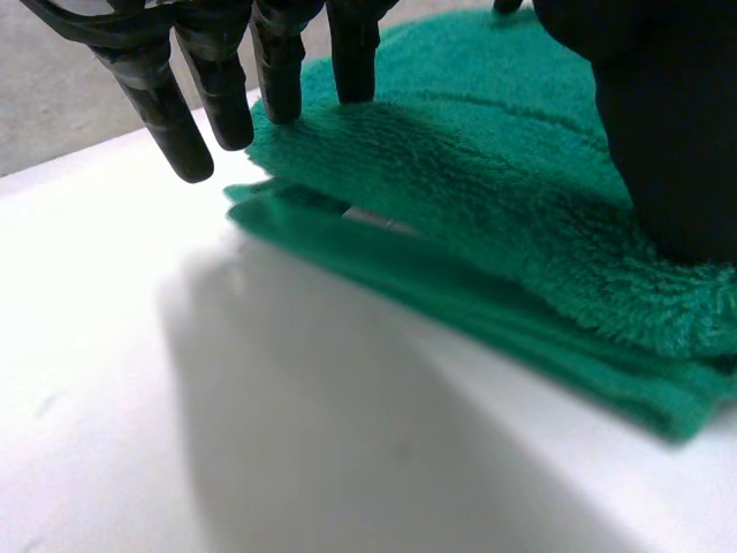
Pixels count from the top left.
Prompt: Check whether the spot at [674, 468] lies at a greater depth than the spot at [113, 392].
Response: no

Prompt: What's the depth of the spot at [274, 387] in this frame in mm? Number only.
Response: 222

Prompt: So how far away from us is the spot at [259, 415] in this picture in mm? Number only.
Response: 212

